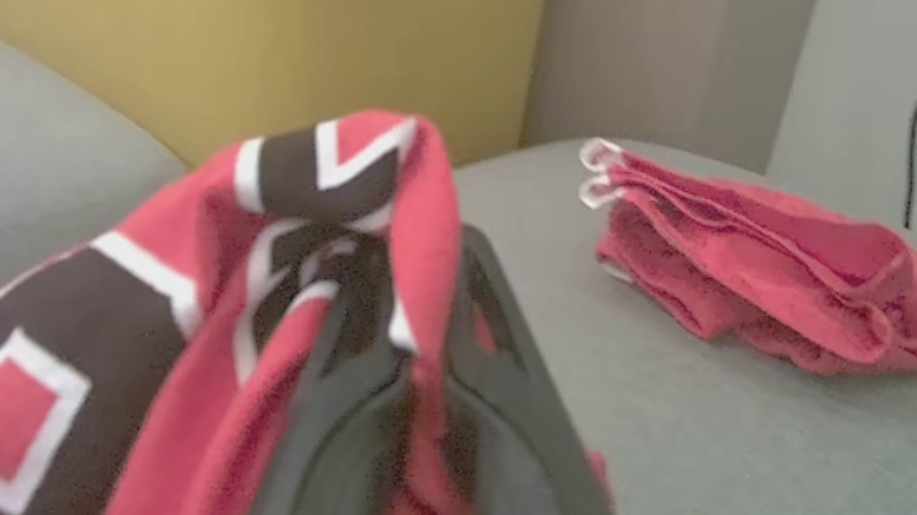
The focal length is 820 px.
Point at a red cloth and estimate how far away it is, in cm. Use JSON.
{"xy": [772, 271], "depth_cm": 35.6}
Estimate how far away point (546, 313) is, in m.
0.387
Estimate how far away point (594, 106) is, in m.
0.794
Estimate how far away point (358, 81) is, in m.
0.626
